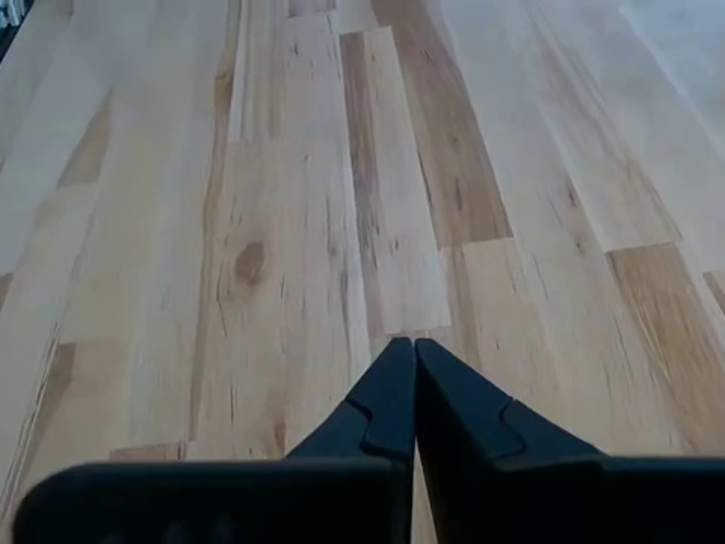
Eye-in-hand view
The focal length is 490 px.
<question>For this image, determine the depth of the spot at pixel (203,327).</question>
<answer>About 0.272 meters.</answer>
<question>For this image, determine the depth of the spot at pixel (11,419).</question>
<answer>About 0.257 meters.</answer>
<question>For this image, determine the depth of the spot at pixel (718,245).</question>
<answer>About 0.256 meters.</answer>
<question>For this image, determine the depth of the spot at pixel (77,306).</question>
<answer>About 0.291 meters.</answer>
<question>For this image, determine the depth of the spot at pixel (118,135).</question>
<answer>About 0.374 meters.</answer>
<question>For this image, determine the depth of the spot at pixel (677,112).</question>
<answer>About 0.311 meters.</answer>
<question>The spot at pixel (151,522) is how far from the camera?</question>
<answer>About 0.035 meters.</answer>
